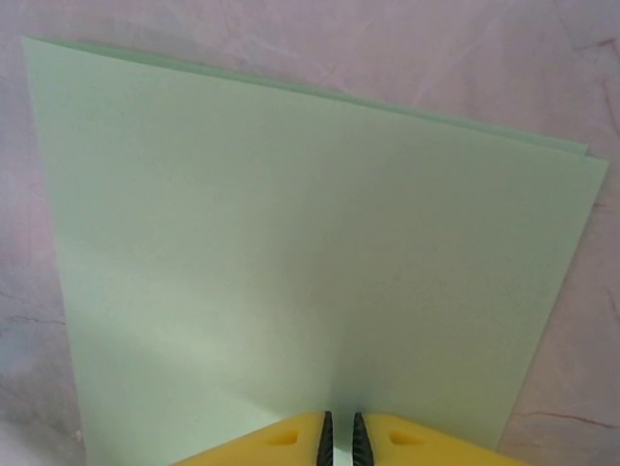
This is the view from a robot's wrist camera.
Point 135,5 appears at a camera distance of 8.5 cm.
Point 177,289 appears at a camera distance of 10.2 cm.
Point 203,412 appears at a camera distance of 11.1 cm.
